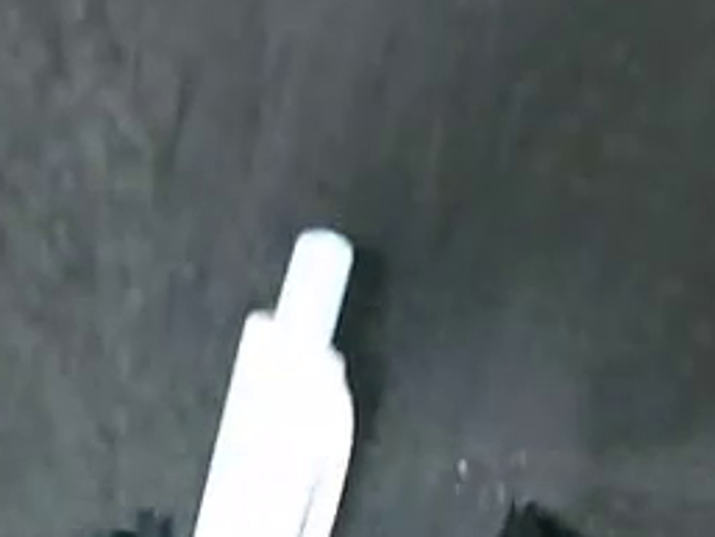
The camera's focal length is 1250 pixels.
- depth at pixel (282, 73): 122 mm
- distance between pixel (471, 251) and the pen at pixel (265, 479): 32 mm
- depth of the pen at pixel (265, 479): 131 mm
- distance between pixel (299, 246) and pixel (176, 215): 13 mm
- pixel (82, 335) depth from viewpoint: 134 mm
- pixel (176, 215) distance from viewpoint: 128 mm
- pixel (299, 246) depth (from camera): 128 mm
